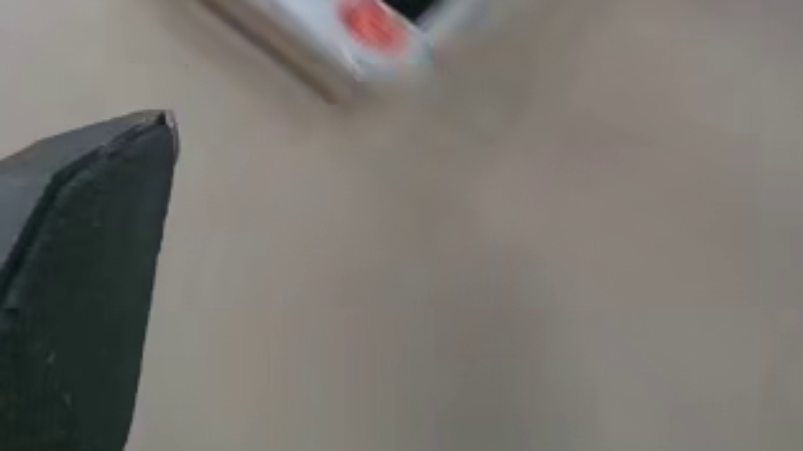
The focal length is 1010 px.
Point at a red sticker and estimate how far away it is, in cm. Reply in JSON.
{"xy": [373, 26], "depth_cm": 17.4}
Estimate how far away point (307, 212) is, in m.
0.150
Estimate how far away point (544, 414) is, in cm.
14.2
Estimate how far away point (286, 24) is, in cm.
16.9
